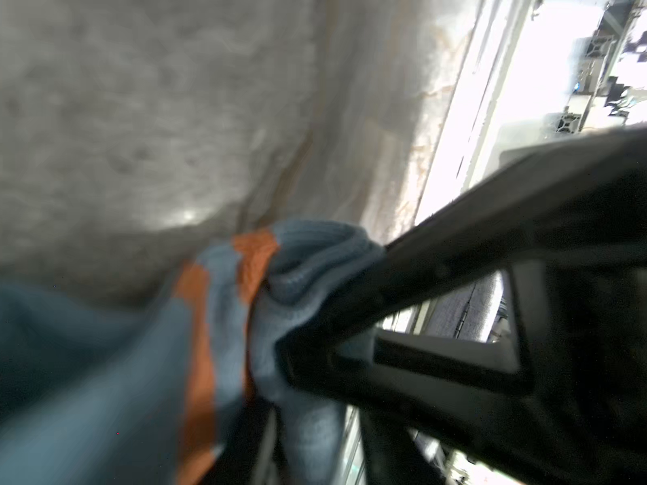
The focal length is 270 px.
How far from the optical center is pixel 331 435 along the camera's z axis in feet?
0.250

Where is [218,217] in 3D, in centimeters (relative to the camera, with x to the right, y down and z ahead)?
(-2.4, -0.5, 6.1)

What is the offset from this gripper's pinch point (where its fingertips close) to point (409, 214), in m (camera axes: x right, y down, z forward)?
(0.045, -0.060, 0.042)

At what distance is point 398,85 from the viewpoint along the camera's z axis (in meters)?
0.095

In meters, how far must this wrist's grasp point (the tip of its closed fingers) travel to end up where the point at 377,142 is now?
0.083

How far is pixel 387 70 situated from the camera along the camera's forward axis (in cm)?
8.8

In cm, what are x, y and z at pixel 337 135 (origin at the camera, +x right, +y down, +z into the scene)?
(0.4, -3.0, 8.1)

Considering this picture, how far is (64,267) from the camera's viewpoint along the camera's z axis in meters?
0.044

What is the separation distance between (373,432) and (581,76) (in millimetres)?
726

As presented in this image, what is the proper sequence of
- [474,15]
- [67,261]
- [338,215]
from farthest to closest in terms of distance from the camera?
[474,15], [338,215], [67,261]

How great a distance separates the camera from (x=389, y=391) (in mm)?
65

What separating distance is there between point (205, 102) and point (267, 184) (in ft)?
0.073

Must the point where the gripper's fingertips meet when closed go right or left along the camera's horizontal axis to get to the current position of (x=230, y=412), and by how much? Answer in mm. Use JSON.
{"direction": "left", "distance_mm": 21}

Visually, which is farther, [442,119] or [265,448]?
[442,119]

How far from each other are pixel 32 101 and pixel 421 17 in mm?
109

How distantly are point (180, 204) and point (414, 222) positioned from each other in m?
0.121

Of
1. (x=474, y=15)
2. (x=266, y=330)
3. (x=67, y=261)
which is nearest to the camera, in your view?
(x=67, y=261)

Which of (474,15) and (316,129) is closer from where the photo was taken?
(316,129)

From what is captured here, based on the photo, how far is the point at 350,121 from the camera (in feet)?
0.271

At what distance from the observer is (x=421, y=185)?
0.138 meters

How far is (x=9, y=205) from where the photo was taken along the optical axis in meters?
0.037

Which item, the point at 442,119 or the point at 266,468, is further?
the point at 442,119

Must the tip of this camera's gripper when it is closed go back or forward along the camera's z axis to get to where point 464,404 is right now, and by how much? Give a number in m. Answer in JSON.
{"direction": "back", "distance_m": 0.035}

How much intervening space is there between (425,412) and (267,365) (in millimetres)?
38

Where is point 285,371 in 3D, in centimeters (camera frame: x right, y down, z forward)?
(-1.0, 3.1, 7.2)

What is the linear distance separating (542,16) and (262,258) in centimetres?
26.7

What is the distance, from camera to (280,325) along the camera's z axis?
0.067 metres
